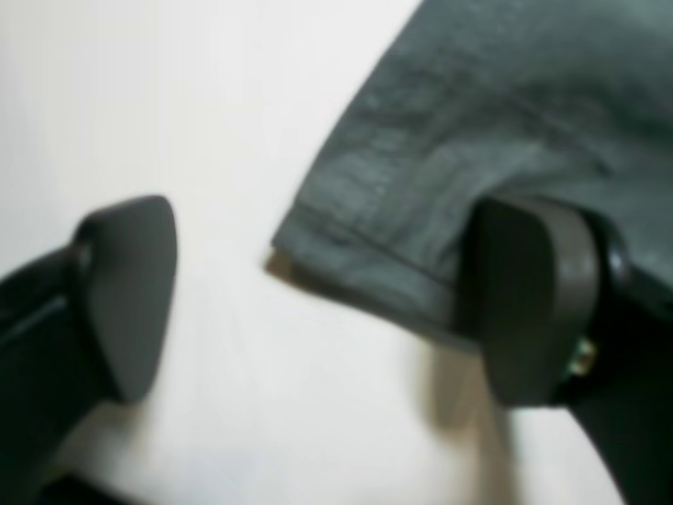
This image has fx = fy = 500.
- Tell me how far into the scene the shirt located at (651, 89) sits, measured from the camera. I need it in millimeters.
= 111
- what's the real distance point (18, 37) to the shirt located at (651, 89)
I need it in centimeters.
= 16
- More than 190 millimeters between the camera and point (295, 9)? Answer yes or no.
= no
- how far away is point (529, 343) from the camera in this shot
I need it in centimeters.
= 8
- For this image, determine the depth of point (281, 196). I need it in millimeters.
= 125
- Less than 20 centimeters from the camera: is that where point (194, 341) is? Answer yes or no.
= yes
